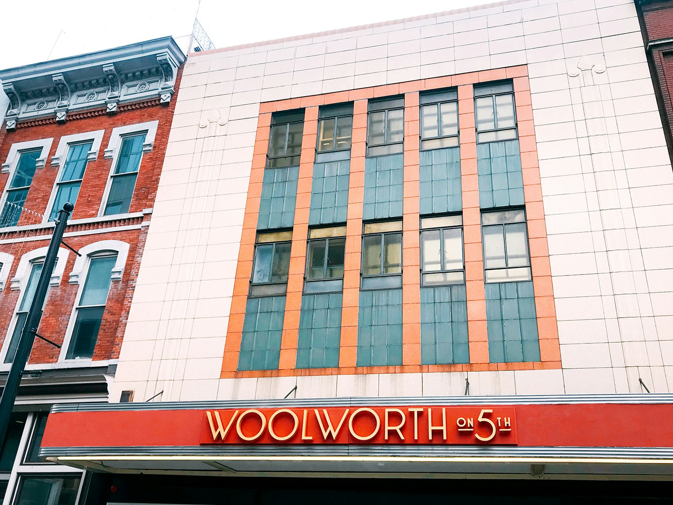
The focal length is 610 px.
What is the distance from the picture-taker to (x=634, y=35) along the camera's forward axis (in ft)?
54.7

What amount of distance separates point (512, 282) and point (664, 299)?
3.32 meters

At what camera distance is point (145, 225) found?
18.8 m

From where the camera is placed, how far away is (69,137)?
2172 cm

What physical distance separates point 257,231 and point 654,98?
443 inches

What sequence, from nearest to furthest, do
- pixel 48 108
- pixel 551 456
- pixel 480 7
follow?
pixel 551 456 < pixel 480 7 < pixel 48 108

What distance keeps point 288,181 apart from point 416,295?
18.1 ft

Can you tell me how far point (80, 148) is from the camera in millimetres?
21556

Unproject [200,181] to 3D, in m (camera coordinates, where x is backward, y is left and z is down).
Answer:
(-18.97, 4.22, -2.20)

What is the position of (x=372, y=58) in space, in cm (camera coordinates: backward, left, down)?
(-1904, -113, -604)

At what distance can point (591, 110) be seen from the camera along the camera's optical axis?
16116 millimetres

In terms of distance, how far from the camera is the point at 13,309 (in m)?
18.8

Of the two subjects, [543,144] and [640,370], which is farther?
[543,144]

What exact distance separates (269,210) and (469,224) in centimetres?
581

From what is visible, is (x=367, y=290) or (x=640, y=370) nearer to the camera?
(x=640, y=370)

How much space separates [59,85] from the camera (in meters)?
22.5

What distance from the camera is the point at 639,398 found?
35.6ft

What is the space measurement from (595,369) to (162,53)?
54.8 feet

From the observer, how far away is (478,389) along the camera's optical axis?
13.8m

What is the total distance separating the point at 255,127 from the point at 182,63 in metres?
4.48

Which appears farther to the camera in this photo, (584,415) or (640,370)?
(640,370)

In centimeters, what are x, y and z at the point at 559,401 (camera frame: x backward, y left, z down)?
(-1126, -416, 277)

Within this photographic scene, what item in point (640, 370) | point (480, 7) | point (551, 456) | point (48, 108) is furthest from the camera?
point (48, 108)
